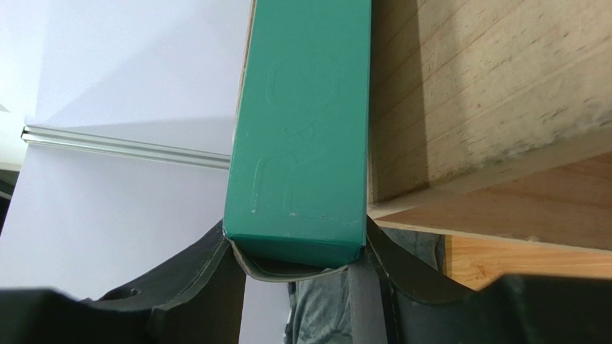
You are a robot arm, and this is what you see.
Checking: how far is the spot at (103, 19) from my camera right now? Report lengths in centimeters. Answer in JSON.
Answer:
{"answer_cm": 47.6}
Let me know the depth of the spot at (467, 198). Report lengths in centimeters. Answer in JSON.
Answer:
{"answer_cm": 19.6}
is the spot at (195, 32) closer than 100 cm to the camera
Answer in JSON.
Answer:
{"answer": true}
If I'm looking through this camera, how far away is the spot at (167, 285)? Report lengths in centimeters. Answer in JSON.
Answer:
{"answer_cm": 7.3}
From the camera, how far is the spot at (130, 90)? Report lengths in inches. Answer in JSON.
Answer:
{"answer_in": 25.7}
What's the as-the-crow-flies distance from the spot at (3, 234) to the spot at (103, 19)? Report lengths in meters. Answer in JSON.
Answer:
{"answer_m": 0.605}
